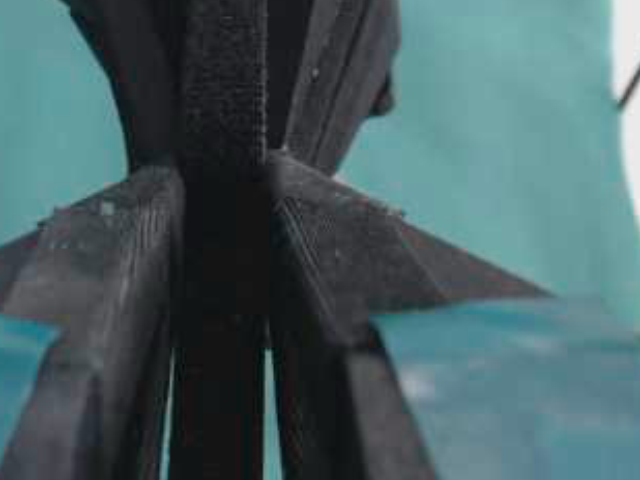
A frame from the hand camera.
From where the camera is, is point <83, 245> the more distant one compared to point <477, 234>?
a. Yes b. No
b. No
Depth reading at point <71, 102>?
a. 171.6 cm b. 85.6 cm c. 42.7 cm d. 21.3 cm
c. 42.7 cm
Of the two, point <464, 58> and point <390, 274>, which one is farther back?
a. point <464, 58> b. point <390, 274>
a. point <464, 58>
